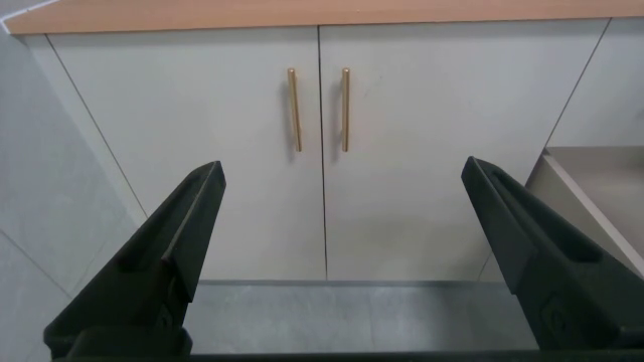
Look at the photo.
Say whether the surface at (392, 99) sits closer to the lens than the surface at (228, 208) does. Write 1 for yes and 0 for no.
1
What's the distance to the surface at (354, 223) from the camera position? A rough figure will do.
0.69 metres
0.29 metres — is the surface at (17, 91) closer than that to the camera? Write 1 for yes and 0 for no.
0
Range to the surface at (568, 20)? A rough figure will do.
0.41 metres
Of the surface at (571, 143) and the surface at (416, 39), which has the smaller depth?
the surface at (416, 39)
